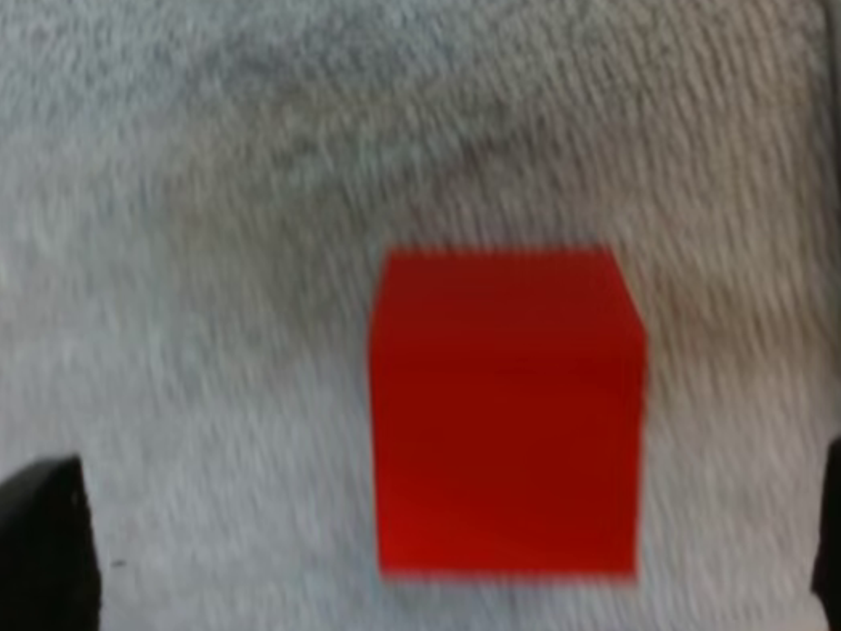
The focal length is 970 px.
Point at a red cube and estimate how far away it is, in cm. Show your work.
Pixel: (504, 407)
Endpoints: (371, 414), (642, 414)
Apparent size = 642 - 371 = 271 px
Actual size ~ 3.6 cm
Distance = focal length * actual size / apparent size = 970 * 3.6 / 271 = 12.9 cm
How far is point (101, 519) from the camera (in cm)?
19.5
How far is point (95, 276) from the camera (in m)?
0.176
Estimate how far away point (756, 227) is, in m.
0.168
